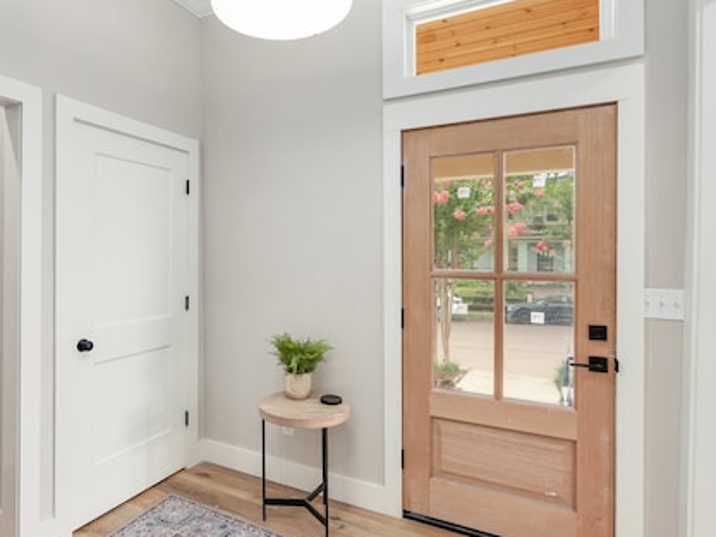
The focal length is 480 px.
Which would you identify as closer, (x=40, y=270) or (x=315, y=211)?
(x=40, y=270)

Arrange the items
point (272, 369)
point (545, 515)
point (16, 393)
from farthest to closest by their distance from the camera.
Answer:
point (272, 369)
point (545, 515)
point (16, 393)

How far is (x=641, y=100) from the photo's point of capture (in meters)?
2.15

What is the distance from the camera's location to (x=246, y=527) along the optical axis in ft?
7.75

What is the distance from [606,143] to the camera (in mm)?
2204

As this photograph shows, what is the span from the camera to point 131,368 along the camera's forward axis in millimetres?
2557

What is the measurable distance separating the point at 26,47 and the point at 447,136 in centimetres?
200

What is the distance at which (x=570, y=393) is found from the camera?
7.57ft

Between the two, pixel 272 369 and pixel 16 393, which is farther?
pixel 272 369

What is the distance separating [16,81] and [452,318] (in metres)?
2.29

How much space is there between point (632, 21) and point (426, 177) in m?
1.01

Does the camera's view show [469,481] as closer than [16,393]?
No

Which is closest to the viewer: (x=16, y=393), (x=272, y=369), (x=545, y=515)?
(x=16, y=393)

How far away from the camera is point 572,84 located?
7.31 feet

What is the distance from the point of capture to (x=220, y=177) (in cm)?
298

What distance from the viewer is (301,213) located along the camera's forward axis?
9.05 feet

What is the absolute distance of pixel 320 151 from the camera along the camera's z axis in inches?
106

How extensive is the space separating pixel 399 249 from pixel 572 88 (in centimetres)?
103

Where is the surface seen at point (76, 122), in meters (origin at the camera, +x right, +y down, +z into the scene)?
(-1.39, -0.72, 2.16)

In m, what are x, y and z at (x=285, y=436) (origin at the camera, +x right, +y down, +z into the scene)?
(-0.45, 1.00, 2.83)

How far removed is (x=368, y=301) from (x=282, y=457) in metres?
1.10

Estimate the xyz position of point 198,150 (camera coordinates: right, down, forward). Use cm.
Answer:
(-105, -77, 298)

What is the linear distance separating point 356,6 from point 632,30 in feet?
4.22
